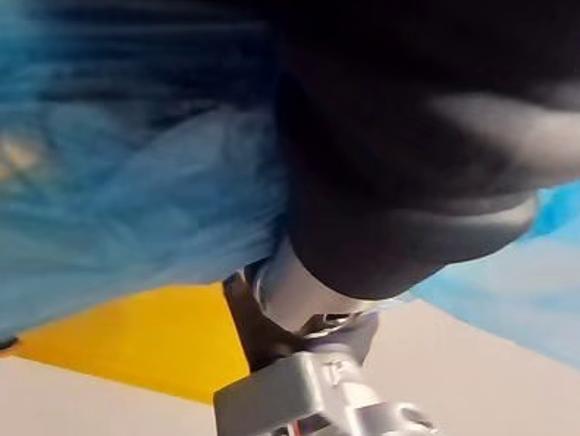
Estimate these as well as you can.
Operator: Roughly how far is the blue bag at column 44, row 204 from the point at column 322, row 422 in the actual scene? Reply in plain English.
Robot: About 12.9 cm.
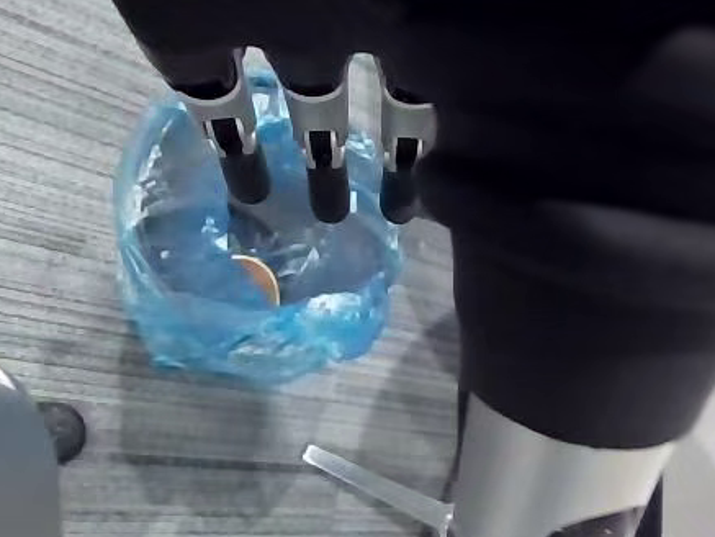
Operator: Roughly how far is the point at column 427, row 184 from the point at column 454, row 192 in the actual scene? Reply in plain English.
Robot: About 0.5 cm.
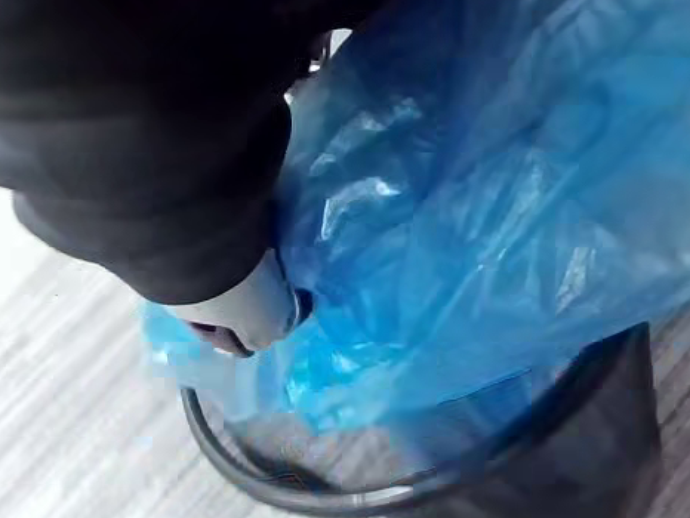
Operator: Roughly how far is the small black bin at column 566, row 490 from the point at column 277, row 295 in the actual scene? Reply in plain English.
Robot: About 18.4 cm.
